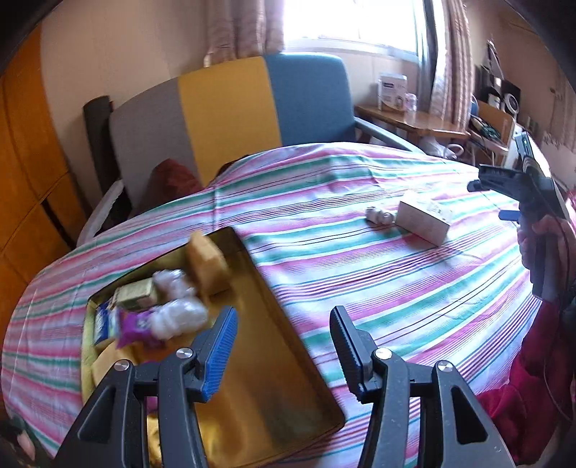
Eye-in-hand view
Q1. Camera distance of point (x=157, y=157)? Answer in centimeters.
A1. Approximately 79.1 cm.

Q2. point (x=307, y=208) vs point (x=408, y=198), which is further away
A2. Point (x=307, y=208).

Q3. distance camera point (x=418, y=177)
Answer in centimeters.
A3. About 46.4 cm from the camera.

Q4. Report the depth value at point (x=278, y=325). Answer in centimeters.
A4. I'd estimate 24.3 cm.

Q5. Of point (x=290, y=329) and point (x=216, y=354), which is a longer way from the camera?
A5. Point (x=290, y=329).

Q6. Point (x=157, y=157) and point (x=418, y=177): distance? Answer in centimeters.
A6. Somewhere around 97.7 cm.

